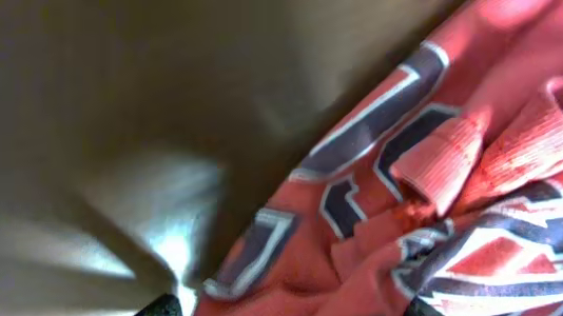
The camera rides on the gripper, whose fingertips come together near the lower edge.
the red cloth located at x=497, y=189 left-right offset from the gripper axis:
Right by 5.8 centimeters
fingers-to-red cloth located at x=497, y=189 vertical offset, gripper frame:
Up by 3.2 centimeters
